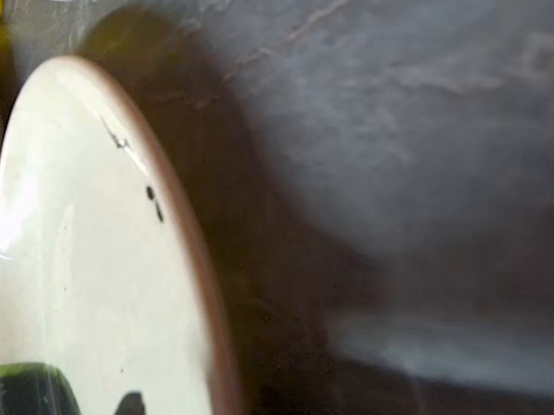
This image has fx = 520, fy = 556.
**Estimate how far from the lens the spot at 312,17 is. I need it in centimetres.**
8.4 cm.

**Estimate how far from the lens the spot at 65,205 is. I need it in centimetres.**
15.5 cm.

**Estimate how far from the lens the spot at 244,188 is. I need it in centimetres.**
10.2 cm.

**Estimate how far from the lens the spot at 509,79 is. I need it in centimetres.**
6.4 cm.

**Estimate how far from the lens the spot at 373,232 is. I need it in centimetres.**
8.1 cm.

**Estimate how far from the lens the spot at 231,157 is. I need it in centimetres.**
10.3 cm.

